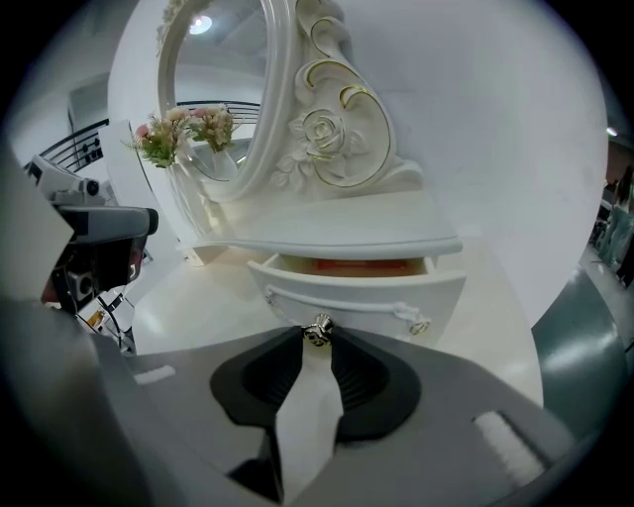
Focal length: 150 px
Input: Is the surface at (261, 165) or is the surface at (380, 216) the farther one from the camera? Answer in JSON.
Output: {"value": "surface at (261, 165)"}
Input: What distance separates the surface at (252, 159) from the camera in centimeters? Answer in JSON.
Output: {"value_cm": 23.5}
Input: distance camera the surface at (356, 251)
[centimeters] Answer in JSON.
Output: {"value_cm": 11.1}
